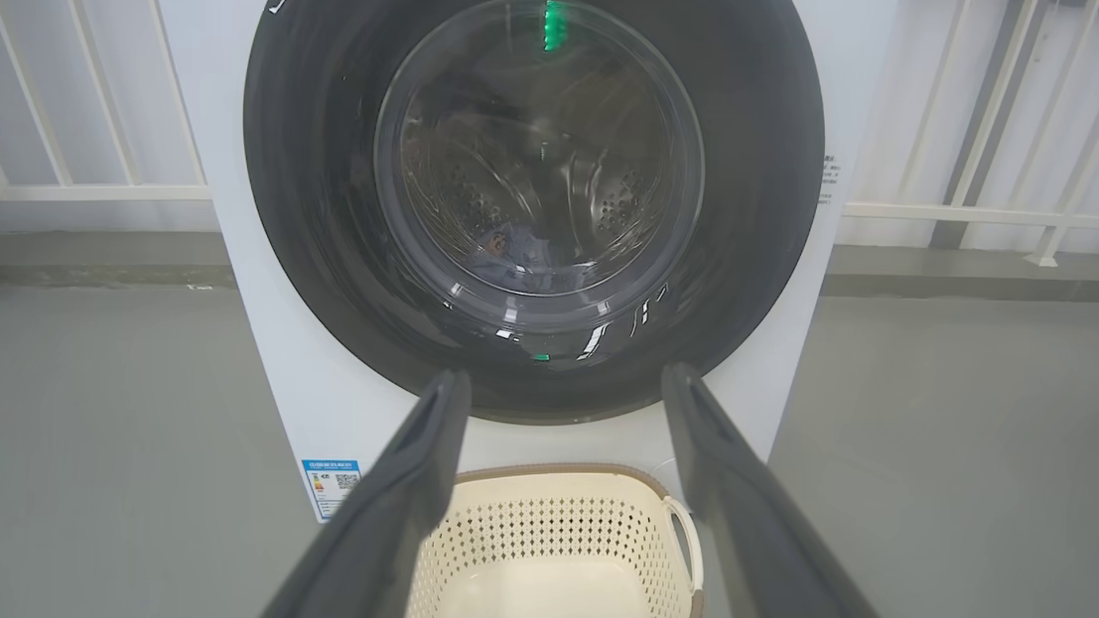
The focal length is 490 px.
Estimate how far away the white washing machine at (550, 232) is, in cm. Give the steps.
True size ~ 57.0 cm
Edge pixels: (223, 232), (834, 232)
Size in the image = 834 - 223 = 611 px
Distance = focal length * true size / size in the image = 490 * 57.0 / 611 = 45.7 cm
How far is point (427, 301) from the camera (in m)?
0.465
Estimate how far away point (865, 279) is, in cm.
133.3
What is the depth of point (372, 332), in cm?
44.5
